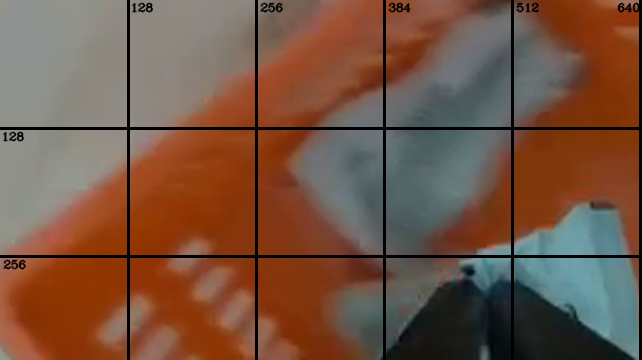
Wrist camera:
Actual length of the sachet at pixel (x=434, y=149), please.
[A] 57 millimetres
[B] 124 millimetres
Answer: [A] 57 millimetres
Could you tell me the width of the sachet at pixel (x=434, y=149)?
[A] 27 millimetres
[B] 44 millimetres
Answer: [A] 27 millimetres
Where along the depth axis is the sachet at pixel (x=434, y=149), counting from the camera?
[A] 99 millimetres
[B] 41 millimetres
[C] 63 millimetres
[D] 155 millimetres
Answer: [D] 155 millimetres
